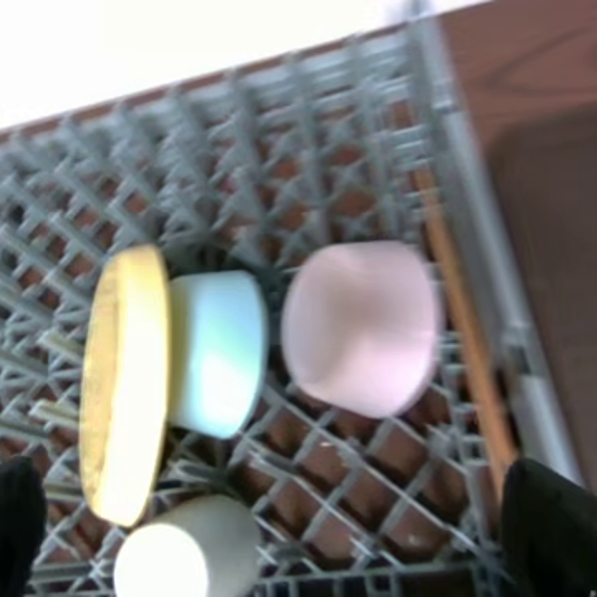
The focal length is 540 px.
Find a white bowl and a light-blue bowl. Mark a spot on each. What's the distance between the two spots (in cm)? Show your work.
White bowl: at (360, 325), depth ≈ 31.2 cm
Light-blue bowl: at (219, 352), depth ≈ 32.8 cm
Difference across the image ≈ 8.5 cm
Depth difference = 32.8 - 31.2 = 1.6 cm
Straight-line distance = sqrt(difference across the image^2 + depth difference^2) = sqrt(8.5^2 + 1.6^2) = 8.6 cm
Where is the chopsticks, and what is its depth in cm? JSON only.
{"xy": [463, 334], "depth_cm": 38.9}
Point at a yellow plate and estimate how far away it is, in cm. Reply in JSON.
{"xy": [125, 382], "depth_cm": 28.5}
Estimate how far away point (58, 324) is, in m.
0.494
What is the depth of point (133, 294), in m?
0.304
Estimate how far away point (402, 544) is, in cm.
35.2
